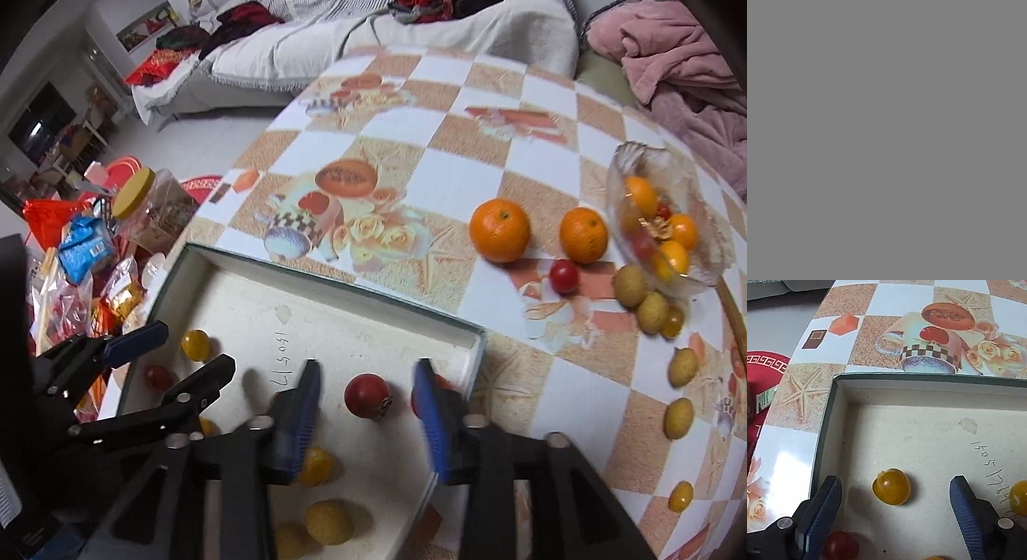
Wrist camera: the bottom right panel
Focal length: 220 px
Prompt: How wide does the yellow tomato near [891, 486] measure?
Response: ~2.3 cm

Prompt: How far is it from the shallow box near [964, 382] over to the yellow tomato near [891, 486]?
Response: ~7.7 cm

